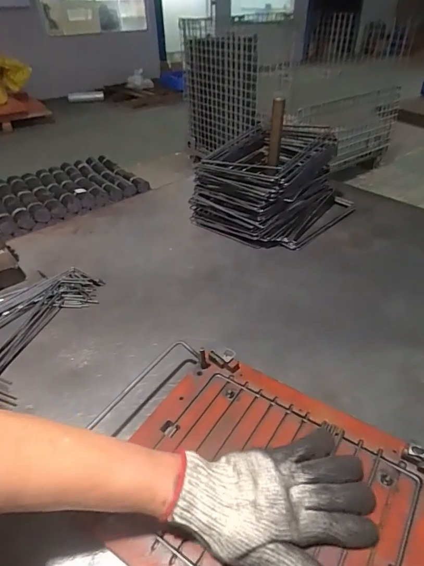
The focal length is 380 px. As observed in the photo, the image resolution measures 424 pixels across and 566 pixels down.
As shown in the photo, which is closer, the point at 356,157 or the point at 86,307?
the point at 86,307

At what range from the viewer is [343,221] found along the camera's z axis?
2.715ft

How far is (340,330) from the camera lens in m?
0.560

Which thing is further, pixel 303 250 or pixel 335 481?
pixel 303 250

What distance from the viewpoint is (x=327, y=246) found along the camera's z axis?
29.25 inches

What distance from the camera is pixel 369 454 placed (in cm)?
40.0

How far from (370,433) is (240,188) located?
48.7 centimetres

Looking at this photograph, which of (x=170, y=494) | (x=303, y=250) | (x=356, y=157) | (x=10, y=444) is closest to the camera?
(x=10, y=444)

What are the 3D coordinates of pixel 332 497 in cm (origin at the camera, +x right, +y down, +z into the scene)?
(10.9, 19.5, 34.9)

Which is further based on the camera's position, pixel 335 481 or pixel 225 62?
pixel 225 62

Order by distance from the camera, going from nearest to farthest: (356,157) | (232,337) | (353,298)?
(232,337) < (353,298) < (356,157)

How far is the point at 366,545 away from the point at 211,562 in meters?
0.135

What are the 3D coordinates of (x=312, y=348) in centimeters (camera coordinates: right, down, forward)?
(14.0, 9.1, 53.2)

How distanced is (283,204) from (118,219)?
0.391 metres

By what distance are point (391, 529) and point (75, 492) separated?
0.278 m

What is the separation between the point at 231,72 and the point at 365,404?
247.7cm

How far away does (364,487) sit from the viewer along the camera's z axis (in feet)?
1.177

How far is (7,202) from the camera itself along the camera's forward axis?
7.180 ft

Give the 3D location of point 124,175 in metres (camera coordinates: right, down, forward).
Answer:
(-0.537, -0.661, 2.360)

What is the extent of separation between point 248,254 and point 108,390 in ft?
1.192

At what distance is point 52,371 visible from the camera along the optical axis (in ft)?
1.713

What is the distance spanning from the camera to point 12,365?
52.7 cm

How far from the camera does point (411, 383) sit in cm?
47.9
